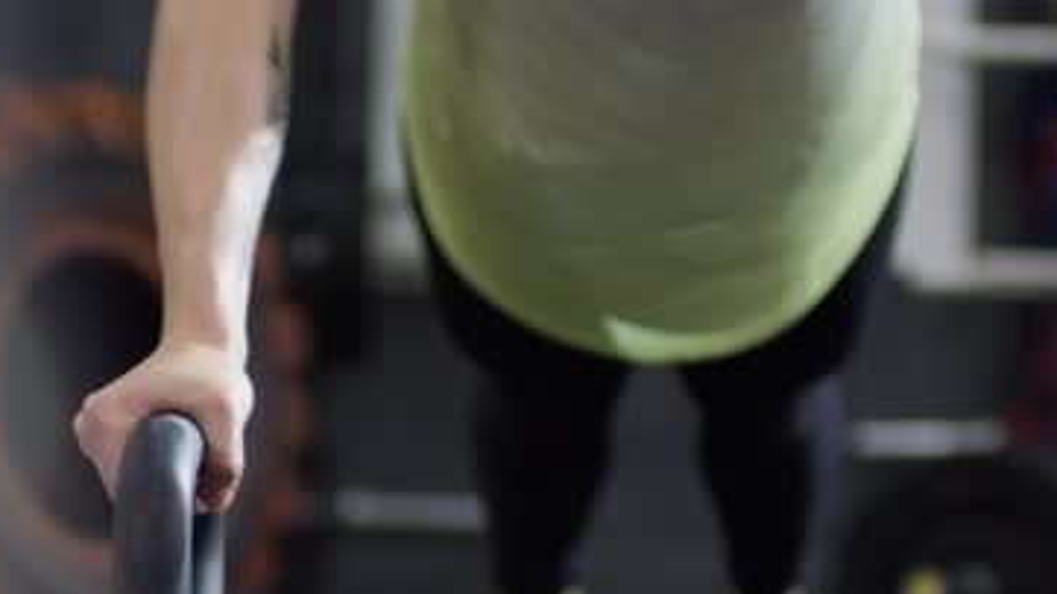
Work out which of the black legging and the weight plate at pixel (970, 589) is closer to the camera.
Closer: the black legging

